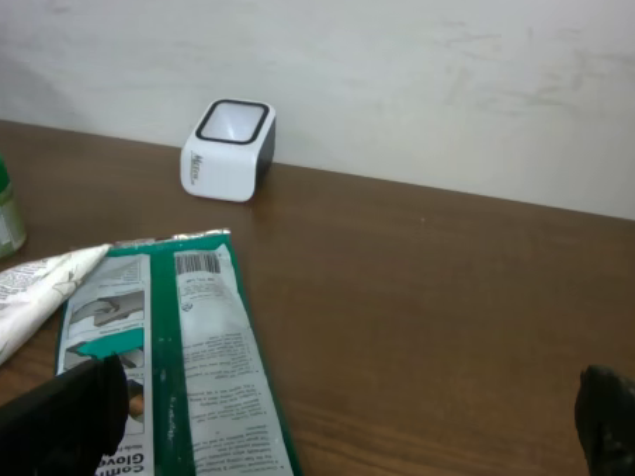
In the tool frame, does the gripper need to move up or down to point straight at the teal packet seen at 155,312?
down
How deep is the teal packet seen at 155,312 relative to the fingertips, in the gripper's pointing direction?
0.208 meters
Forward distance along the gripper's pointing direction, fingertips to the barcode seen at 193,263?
0.275 meters
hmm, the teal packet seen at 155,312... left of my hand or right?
left
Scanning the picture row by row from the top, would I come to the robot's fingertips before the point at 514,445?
yes
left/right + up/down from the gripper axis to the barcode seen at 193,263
left: 0.131 meters, then down: 0.127 meters
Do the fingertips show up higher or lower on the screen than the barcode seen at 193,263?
lower
